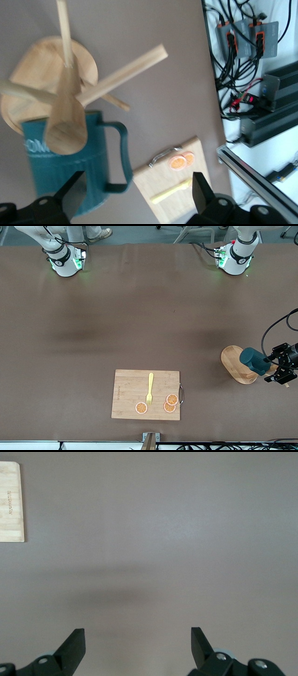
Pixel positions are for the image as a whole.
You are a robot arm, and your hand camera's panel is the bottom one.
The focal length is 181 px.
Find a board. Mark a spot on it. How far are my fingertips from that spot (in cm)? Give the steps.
Where the fingertips would meet: pixel (138, 630), depth: about 16.4 cm
Board: pixel (11, 501), depth: about 54.8 cm
Forward = object depth - fingertip depth = 54.8 - 16.4 = 38.4 cm
Right of the fingertips: about -41.4 cm
Down from the fingertips: about -25.4 cm
Distance = sqrt(forward^2 + right^2 + down^2) = sqrt(38.4^2 + (-41.4)^2 + (-25.4)^2) = 61.9 cm
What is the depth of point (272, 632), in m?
0.621
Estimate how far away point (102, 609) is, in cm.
60.6
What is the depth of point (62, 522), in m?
0.572
